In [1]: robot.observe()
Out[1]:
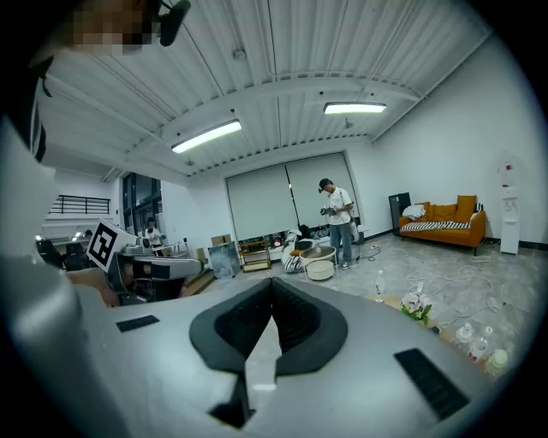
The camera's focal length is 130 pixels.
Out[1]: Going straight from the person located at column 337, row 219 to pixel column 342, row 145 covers 2.42m.
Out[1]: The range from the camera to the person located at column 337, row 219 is 2.03m.
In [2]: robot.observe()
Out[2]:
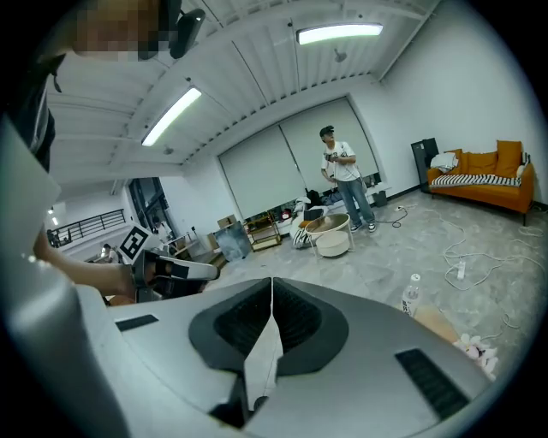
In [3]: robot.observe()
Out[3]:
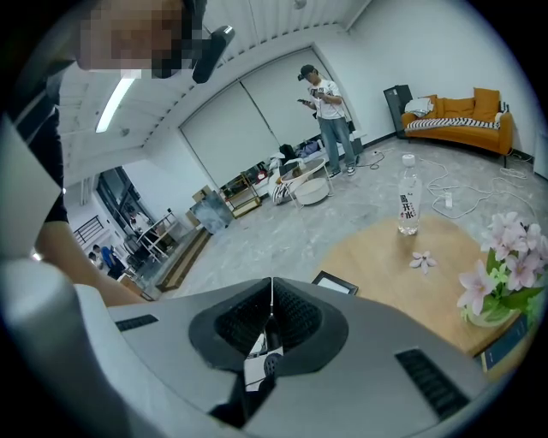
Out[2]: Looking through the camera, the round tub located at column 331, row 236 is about 1.71m away.
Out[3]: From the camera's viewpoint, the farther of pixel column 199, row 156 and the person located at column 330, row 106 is pixel column 199, row 156.
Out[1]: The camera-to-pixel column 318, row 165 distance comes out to 3.40m.
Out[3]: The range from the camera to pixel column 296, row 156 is 2.51m.
